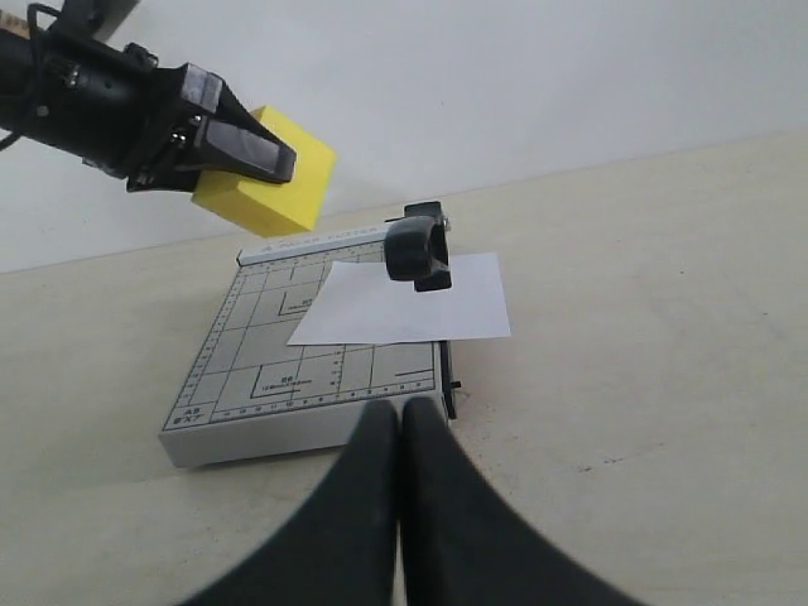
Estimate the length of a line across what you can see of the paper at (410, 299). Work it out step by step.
Physical span ≈ 14.5 cm
Endpoints: (311, 306), (503, 294)
Span in pixels = sqrt((503 - 311)^2 + (306 - 294)^2) = 192 px
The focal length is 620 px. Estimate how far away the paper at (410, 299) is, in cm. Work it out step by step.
Distance = focal length * physical span / span in pixels = 620 * 14.5 / 192 = 46.8 cm
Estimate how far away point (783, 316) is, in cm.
40.9
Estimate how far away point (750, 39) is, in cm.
59.0
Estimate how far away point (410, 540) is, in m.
0.09
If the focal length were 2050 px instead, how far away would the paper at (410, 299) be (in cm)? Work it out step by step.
Distance = focal length * physical span / span in pixels = 2050 * 14.5 / 192 = 154.8 cm
